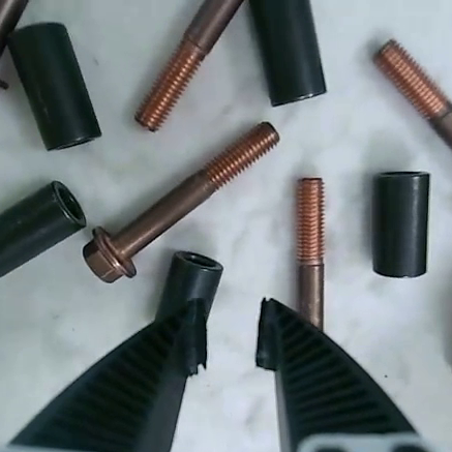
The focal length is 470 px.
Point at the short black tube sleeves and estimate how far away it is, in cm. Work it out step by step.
Pixel: (26, 229)
Edges: (10, 207), (39, 254)
Size in pixels = sqrt((39 - 10)**2 + (254 - 207)**2) = 55 px
Actual size ~ 1.7 cm
Depth = focal length * actual size / size in pixels = 470 * 1.7 / 55 = 14.5 cm
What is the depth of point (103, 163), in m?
0.156
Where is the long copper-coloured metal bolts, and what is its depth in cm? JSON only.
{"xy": [185, 198], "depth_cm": 15.0}
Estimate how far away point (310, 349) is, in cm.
11.1
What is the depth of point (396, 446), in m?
0.079
